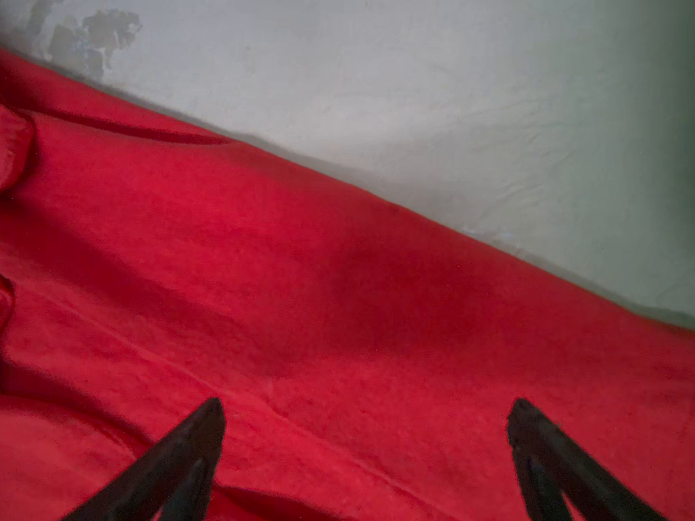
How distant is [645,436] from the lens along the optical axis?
4.71 inches

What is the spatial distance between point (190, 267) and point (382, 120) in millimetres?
123

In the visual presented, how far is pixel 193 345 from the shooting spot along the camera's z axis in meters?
0.153

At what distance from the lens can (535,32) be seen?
143mm

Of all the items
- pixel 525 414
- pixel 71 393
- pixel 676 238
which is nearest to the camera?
pixel 525 414

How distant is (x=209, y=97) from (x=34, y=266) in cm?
12.2

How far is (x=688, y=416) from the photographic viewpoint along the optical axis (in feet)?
0.383

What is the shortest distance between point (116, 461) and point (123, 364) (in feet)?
0.147

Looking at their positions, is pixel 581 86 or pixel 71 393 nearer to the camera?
pixel 581 86

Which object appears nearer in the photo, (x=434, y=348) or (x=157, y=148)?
(x=434, y=348)

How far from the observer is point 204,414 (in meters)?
0.089

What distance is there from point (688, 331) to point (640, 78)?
0.115 metres

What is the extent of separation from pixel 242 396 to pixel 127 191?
118mm

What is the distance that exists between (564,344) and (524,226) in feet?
0.179

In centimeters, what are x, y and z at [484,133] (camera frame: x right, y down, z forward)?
(7.0, -6.1, 14.5)

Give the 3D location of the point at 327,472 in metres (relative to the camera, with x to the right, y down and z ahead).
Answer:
(-0.009, 0.095, 0.142)

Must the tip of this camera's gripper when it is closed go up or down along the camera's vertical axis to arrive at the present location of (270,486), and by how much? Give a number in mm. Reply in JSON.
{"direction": "down", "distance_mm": 53}

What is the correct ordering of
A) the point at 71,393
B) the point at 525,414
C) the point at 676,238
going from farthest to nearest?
the point at 71,393 > the point at 676,238 > the point at 525,414

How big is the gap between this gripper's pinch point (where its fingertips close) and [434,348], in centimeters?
5.8

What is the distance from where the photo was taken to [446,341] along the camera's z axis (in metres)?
0.138

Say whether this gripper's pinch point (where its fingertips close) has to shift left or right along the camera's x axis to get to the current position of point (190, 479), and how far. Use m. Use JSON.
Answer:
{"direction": "left", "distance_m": 0.049}

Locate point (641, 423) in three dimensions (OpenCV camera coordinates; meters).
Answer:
(0.129, 0.067, 0.120)

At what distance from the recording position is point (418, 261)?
0.464ft

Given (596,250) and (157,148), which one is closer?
(596,250)

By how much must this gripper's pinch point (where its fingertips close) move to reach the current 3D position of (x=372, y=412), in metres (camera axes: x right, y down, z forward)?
(0.007, 0.017, 0.044)

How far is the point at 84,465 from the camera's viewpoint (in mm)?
160

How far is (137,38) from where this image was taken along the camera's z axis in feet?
0.596
